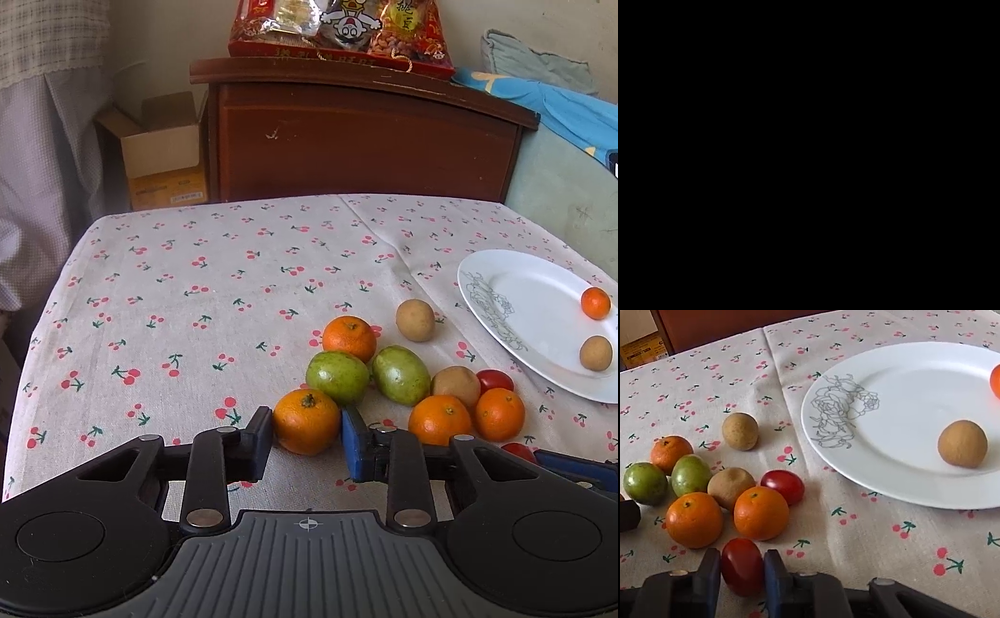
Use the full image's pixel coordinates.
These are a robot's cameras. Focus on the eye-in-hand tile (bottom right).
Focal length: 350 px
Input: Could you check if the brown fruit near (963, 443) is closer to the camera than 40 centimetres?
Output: yes
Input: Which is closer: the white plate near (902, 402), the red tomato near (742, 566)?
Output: the red tomato
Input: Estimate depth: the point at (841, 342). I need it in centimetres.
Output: roughly 36.5 centimetres
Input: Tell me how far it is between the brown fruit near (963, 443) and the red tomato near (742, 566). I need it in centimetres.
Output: roughly 13.5 centimetres
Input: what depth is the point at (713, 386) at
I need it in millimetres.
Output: roughly 344 millimetres
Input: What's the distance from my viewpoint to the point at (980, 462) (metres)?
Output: roughly 0.190 metres
